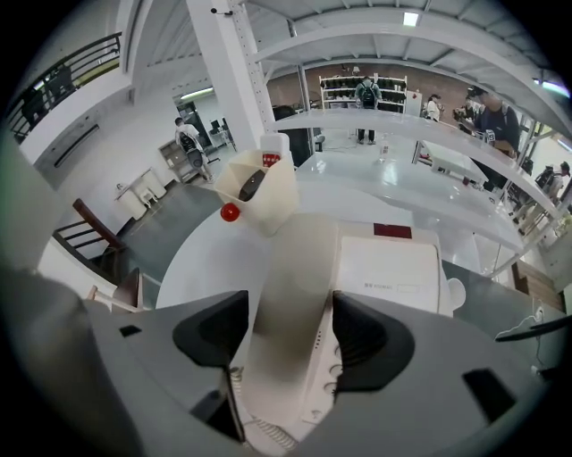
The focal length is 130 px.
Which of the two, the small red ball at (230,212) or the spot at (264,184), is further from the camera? small red ball at (230,212)
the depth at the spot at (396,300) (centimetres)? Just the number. 8.8
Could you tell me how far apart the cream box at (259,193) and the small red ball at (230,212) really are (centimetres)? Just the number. 6.6
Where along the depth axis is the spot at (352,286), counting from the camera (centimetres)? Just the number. 10.3
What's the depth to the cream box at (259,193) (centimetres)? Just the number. 16.6
